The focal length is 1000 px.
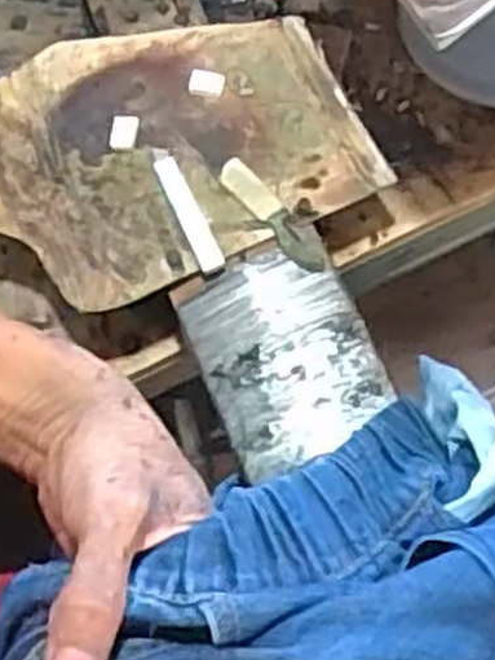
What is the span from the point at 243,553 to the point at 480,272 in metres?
1.14

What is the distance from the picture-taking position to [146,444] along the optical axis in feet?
1.31

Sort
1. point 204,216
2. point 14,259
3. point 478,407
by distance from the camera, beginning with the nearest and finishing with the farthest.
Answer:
1. point 478,407
2. point 204,216
3. point 14,259

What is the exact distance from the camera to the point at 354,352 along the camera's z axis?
57.3 centimetres

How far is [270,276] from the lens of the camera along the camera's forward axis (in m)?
0.60

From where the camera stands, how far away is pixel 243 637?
14.64 inches

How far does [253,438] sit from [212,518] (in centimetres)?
17.6

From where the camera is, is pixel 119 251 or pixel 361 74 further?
pixel 361 74

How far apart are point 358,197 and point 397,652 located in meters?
0.30

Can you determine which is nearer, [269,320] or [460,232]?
[269,320]

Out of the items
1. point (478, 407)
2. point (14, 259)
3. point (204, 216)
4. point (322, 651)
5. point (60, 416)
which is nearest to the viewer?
point (322, 651)

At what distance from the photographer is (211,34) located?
65.4cm

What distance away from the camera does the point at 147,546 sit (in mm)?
386

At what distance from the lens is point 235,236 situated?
59.8 cm

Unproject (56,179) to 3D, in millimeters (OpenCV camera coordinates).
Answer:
(-119, -94, 624)

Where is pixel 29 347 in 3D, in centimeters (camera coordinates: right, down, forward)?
(-9.0, 0.6, 42.9)

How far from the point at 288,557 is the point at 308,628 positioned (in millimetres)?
33

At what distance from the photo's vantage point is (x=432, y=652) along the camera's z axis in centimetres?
39.6

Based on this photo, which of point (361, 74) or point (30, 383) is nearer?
point (30, 383)

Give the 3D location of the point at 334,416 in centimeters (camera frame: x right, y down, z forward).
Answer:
(4.8, 4.7, 56.5)

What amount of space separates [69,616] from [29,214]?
318 mm

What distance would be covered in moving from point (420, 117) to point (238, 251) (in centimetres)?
18.6

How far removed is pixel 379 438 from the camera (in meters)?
0.51
